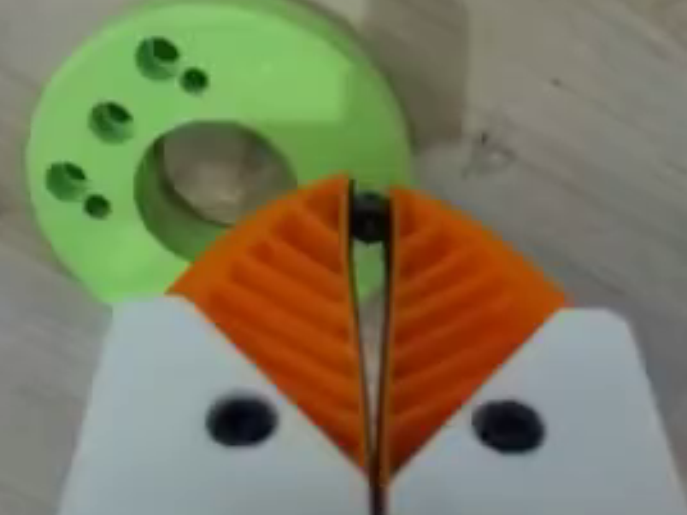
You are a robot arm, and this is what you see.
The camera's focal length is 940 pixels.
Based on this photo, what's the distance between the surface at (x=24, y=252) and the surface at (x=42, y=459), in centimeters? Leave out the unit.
7.4
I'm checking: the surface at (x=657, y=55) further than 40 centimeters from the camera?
no
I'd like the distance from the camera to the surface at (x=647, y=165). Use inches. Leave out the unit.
8.8
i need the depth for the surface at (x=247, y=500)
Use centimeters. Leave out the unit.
13.7
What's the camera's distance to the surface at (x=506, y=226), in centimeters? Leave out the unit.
23.6
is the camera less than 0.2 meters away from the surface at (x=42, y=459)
no
